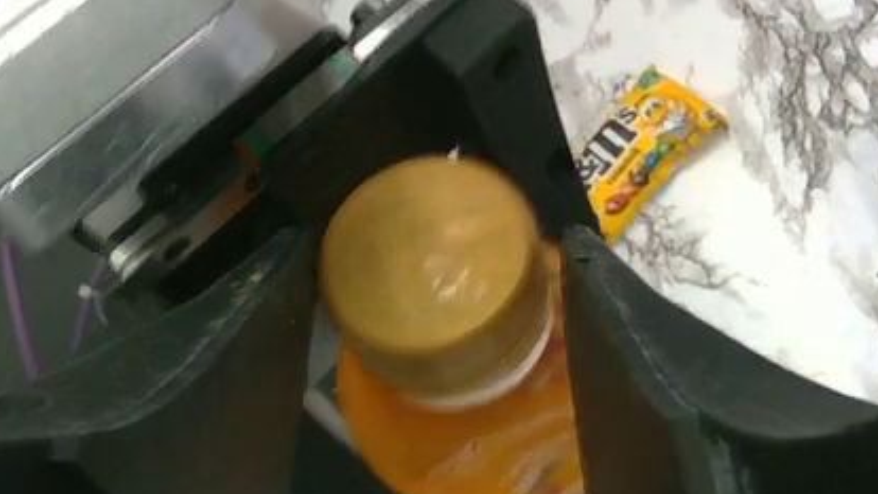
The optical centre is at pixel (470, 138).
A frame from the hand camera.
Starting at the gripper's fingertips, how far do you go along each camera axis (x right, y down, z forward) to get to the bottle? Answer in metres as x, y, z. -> (0.001, 0.003, -0.011)
